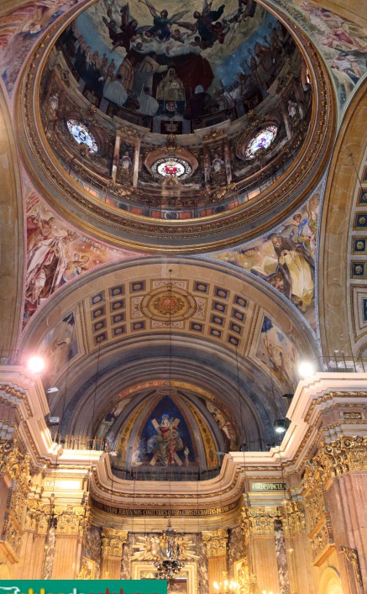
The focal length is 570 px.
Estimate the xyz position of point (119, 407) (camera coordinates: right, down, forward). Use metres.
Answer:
(-2.43, 4.22, 21.71)

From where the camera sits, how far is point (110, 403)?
2049 cm

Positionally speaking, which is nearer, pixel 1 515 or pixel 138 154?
pixel 1 515

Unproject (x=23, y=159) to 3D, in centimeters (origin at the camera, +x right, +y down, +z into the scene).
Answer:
(-412, -355, 1462)

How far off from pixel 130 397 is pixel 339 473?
10013 millimetres

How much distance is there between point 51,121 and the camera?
15.8 meters

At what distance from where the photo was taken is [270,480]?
1825cm

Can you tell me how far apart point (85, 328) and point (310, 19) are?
36.4ft

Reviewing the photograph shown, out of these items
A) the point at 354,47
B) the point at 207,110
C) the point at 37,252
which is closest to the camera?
the point at 354,47

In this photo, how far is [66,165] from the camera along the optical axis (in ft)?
53.3

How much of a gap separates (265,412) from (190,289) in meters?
5.05

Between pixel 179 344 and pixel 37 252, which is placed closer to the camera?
pixel 37 252

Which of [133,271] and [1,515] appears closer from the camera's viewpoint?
[1,515]

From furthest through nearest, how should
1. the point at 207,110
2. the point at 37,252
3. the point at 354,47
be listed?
the point at 207,110 → the point at 37,252 → the point at 354,47

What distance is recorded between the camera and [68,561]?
16561 mm

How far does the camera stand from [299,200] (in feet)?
51.9

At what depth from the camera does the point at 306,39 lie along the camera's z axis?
43.7ft

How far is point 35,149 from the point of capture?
48.5 feet

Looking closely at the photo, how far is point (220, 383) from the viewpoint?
66.3 feet

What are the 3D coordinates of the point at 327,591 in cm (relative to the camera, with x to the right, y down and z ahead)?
(380, 775, 1513)

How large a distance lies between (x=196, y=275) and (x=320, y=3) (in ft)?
30.9

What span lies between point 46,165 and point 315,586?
1373cm

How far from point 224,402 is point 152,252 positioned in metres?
6.57
